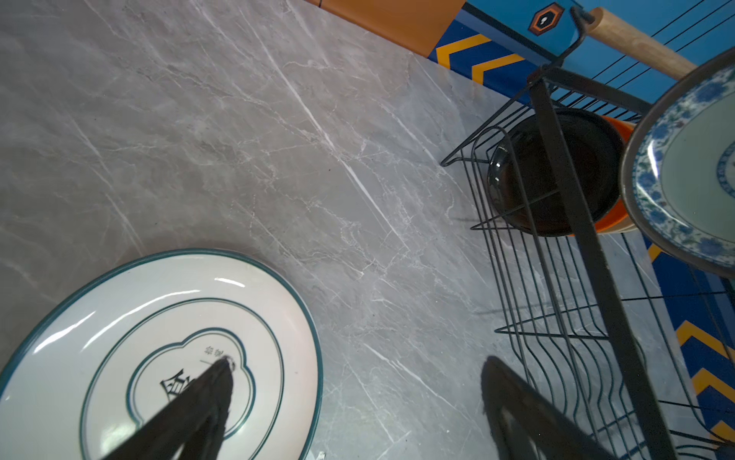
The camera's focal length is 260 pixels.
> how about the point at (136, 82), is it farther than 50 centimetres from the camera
No
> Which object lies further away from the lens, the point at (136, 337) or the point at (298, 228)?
the point at (298, 228)
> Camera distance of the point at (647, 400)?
The point at (647, 400) sits about 17.4 centimetres away.
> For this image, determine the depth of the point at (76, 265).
Close to 19.5 centimetres.
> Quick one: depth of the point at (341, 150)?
Somewhere near 31.8 centimetres.
